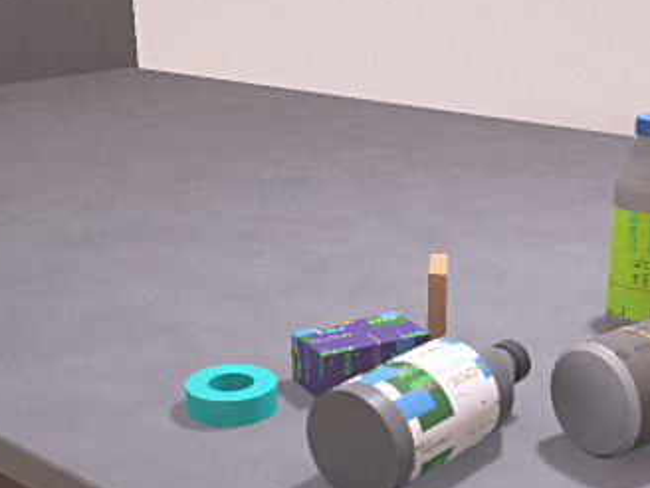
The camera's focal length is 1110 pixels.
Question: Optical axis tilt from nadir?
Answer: 73°.

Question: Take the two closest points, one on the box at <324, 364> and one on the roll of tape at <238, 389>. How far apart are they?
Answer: 2.5 cm.

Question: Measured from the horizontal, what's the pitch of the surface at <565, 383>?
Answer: 90°.

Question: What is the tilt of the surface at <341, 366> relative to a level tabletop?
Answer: 90°.

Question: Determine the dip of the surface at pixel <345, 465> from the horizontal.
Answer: 90°.

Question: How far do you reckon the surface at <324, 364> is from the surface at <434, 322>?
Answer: 11.1 cm.

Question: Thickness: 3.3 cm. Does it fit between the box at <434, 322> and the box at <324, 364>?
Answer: No.

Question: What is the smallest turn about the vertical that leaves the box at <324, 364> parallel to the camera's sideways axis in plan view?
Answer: 27°.

